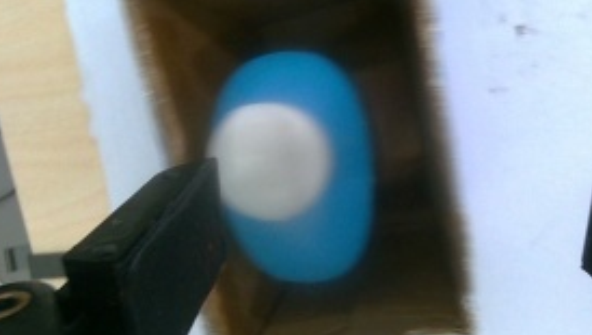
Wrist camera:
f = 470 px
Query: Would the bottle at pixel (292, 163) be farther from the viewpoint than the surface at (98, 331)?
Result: Yes.
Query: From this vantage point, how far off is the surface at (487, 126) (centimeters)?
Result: 29.2 centimeters.
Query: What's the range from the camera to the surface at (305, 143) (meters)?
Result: That's 0.140 meters.
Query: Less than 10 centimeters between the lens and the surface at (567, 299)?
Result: No.
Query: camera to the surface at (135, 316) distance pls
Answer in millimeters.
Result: 70 millimeters or so.
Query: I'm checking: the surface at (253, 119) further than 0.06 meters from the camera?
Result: Yes.
